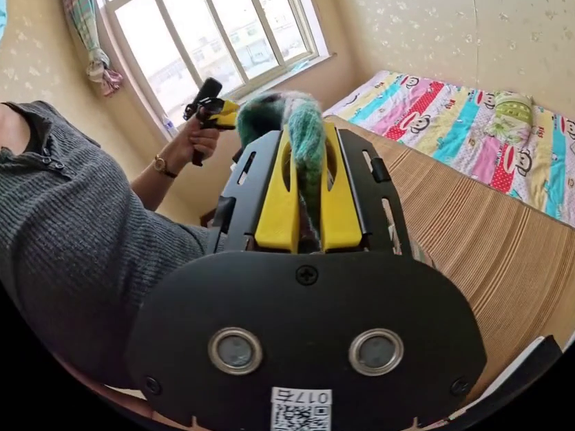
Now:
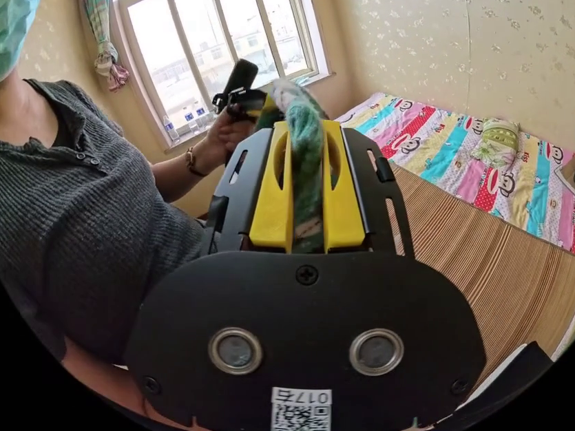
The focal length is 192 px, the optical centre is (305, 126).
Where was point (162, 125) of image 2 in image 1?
[162, 125]
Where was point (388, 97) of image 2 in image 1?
[393, 74]
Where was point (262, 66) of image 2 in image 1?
[263, 56]
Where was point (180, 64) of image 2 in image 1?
[175, 61]
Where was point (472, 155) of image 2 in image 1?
[486, 131]
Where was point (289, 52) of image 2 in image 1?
[289, 39]
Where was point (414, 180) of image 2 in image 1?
[427, 162]
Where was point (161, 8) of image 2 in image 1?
[149, 7]
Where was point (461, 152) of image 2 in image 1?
[474, 129]
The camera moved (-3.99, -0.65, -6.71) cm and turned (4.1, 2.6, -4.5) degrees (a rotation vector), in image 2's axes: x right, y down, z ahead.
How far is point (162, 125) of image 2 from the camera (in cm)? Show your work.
Same point in image 1: (162, 125)
Lens distortion: too large to triangulate
Depth ≈ 147.5 cm
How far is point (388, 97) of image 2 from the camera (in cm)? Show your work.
Same point in image 1: (393, 74)
Lens distortion: too large to triangulate
Depth ≈ 183.3 cm
